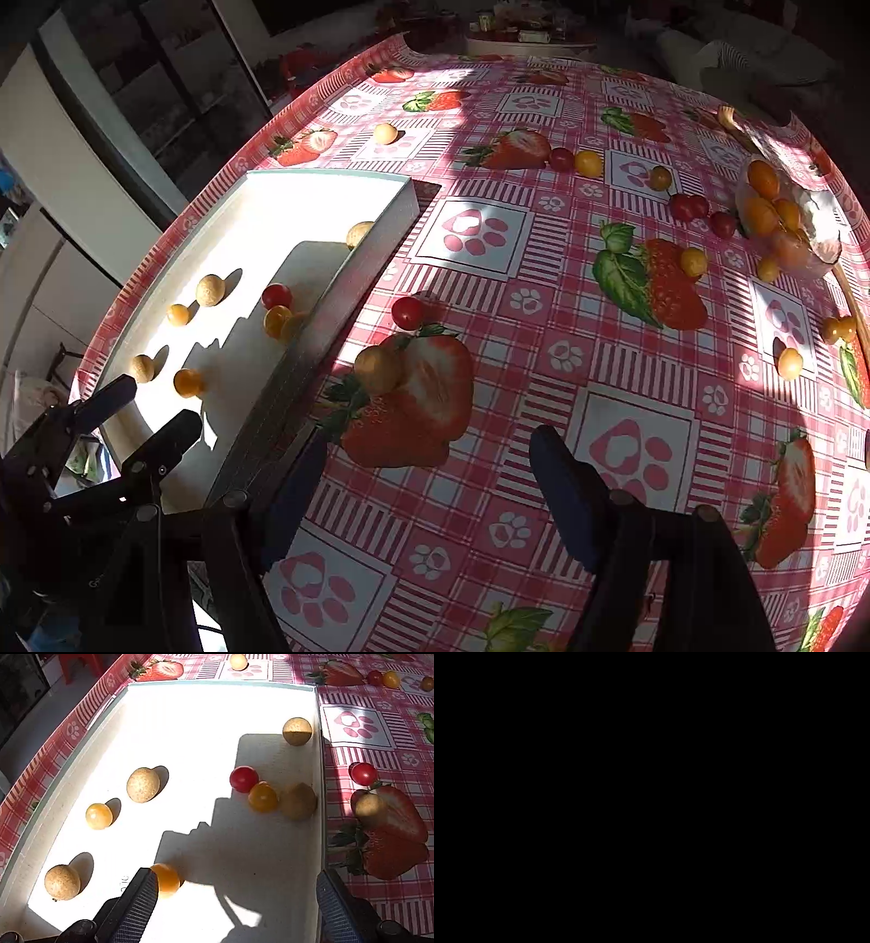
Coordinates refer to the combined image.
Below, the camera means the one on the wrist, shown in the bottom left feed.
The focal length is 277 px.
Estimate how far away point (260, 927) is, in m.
0.150
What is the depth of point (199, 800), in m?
0.210
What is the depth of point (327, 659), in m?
0.358
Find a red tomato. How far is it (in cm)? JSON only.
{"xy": [244, 779], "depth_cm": 20.0}
